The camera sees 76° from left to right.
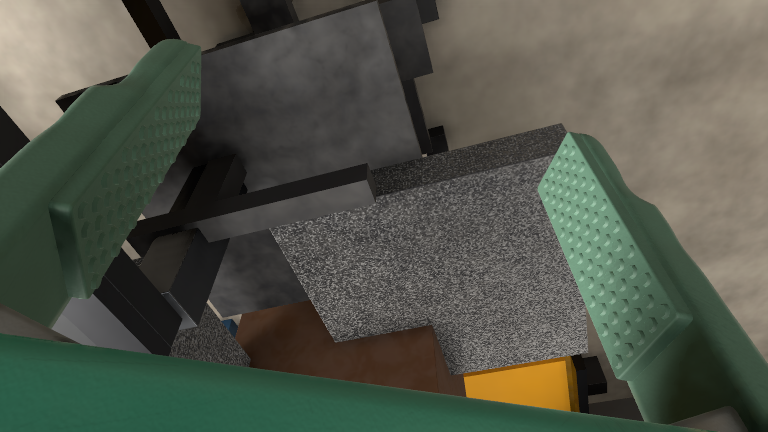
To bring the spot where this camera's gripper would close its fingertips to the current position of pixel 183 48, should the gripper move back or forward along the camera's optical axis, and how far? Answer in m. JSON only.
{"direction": "back", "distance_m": 0.019}

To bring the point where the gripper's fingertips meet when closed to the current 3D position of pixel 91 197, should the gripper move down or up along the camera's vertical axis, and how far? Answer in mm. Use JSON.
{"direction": "down", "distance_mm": 24}

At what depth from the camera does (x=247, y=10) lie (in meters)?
1.052

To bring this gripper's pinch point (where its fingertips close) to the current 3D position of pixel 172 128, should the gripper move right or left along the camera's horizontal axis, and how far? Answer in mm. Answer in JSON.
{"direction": "left", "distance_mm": 50}

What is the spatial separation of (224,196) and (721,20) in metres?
1.191

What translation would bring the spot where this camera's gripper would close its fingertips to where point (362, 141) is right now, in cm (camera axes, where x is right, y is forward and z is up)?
(-3.6, 66.3, 9.5)

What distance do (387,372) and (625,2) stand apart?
0.977m

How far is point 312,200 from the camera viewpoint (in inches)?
25.87

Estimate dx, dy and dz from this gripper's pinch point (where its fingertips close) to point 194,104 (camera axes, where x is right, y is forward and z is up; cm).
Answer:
(-5.2, -1.0, 0.4)

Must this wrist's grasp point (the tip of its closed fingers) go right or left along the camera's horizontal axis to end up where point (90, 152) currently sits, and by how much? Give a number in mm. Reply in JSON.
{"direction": "left", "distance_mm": 52}

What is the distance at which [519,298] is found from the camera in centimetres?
92.9

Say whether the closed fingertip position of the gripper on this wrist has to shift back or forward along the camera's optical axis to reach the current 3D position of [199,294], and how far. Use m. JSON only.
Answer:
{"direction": "forward", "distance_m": 0.510}

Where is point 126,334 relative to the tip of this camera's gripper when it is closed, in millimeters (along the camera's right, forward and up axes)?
(-280, 389, -155)

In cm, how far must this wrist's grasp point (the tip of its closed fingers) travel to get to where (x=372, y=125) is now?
65.6

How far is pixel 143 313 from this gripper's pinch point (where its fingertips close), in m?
0.513

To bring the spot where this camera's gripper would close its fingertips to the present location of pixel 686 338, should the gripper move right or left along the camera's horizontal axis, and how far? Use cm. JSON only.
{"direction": "right", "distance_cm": 5.6}

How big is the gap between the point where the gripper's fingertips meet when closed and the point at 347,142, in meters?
0.673

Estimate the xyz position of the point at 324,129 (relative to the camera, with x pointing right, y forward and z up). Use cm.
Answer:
(-9.6, 79.3, 13.9)

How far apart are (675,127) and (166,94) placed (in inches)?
58.88

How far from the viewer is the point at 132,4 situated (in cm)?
87.2
